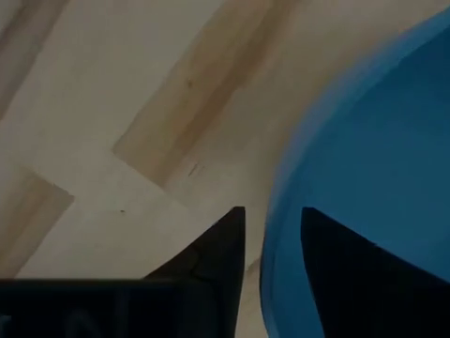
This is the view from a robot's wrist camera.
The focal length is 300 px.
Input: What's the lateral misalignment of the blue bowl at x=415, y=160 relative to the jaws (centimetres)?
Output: right 6.6
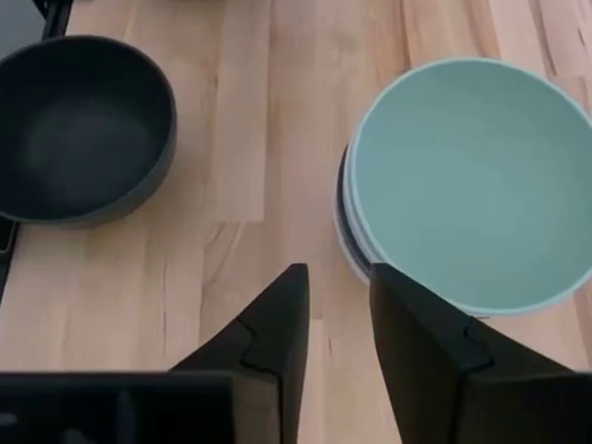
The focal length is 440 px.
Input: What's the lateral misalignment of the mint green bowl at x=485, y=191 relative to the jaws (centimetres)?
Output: right 10.7
